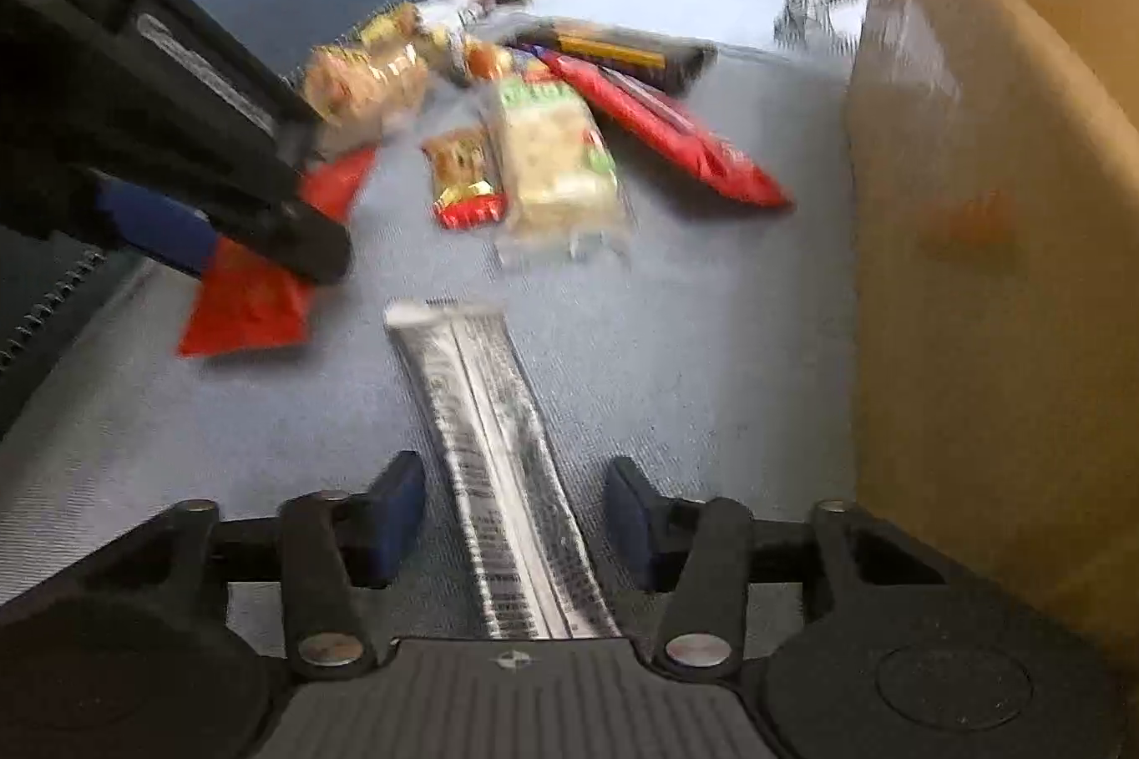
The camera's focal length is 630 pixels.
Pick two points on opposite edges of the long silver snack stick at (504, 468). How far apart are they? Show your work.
Real size ≈ 2.6 cm
Edge pixels: (452, 488), (550, 452)
Apparent size = √((550 − 452)² + (488 − 452)²) = 104 px
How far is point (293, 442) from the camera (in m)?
0.185
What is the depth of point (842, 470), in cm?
16.6
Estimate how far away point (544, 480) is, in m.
0.148
